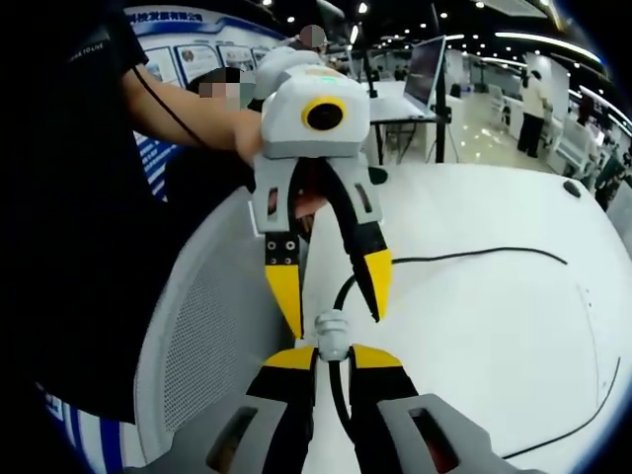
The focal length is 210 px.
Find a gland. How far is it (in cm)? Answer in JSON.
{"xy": [332, 333], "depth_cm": 11.5}
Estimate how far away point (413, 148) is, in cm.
205.1
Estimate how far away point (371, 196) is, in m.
0.152
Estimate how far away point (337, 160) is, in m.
0.152
